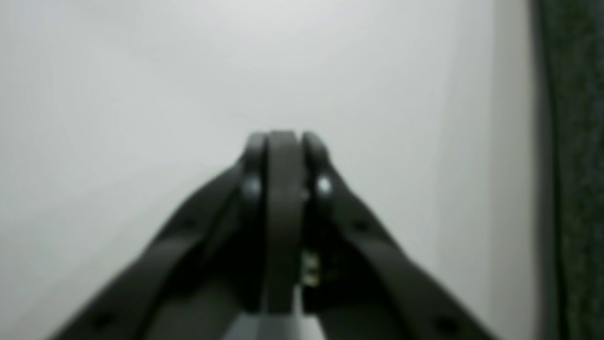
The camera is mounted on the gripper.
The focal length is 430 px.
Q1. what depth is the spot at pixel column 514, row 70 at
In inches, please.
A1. 5.3 in

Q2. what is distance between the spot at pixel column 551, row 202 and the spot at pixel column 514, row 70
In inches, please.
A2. 1.7 in

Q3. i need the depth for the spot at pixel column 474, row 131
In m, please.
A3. 0.134 m

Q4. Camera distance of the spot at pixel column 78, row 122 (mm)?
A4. 119 mm

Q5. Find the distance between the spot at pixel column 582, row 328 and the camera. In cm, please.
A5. 13.4 cm

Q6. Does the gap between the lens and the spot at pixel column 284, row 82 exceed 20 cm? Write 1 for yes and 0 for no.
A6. 0

